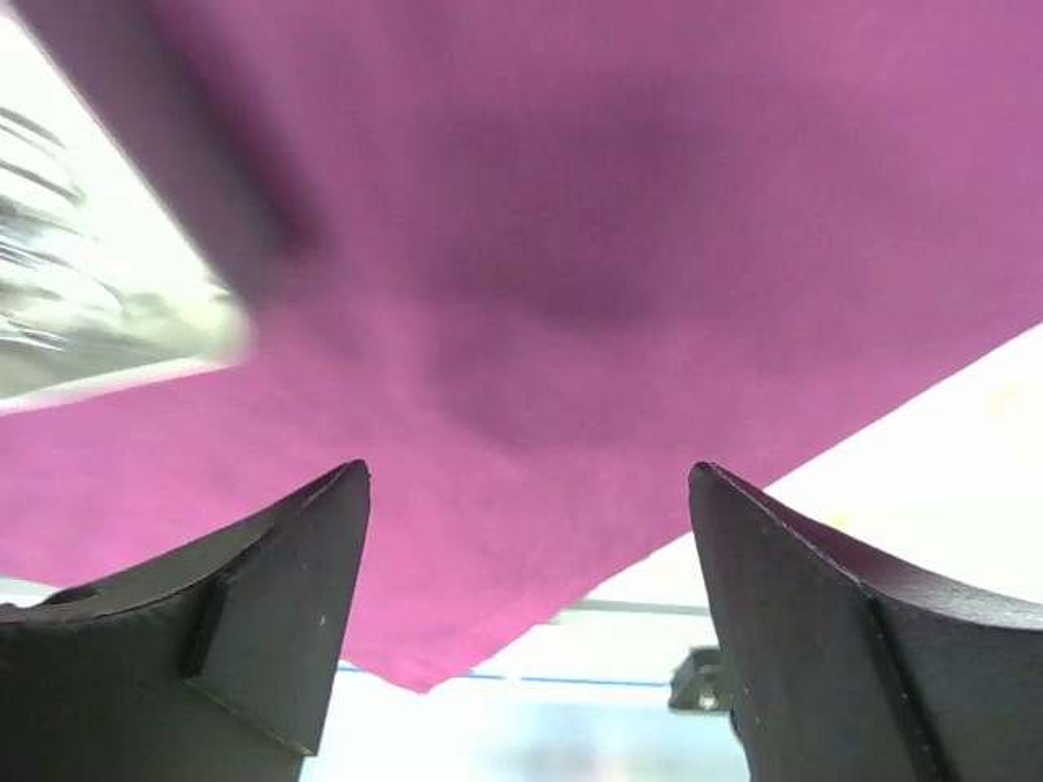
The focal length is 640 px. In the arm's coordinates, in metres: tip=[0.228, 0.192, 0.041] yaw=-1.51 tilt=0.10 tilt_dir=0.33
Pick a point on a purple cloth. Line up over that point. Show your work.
Purple cloth: pixel (636, 240)
Spot straight below the gripper: (533, 373)
Offset right in the image ≈ 0.023 m
Offset up in the image ≈ 0.043 m
Image right, in the arm's axes = (cos(yaw), sin(yaw)) = (cos(-1.51), sin(-1.51)) = (0.061, -0.998)
Image up, in the arm's axes = (-sin(yaw), cos(yaw)) = (0.998, 0.061)
Move = offset right * image right + offset up * image up = 0.023 * (0.061, -0.998) + 0.043 * (0.998, 0.061) = (0.044, -0.020) m
New position = tip + move = (0.228, 0.192) + (0.044, -0.020) = (0.272, 0.172) m
Distance to move = sqrt(0.044^2 + (-0.020)^2) = 0.048 m
Lined up already (within 0.02 m)? 0.048 >= 0.02, so no
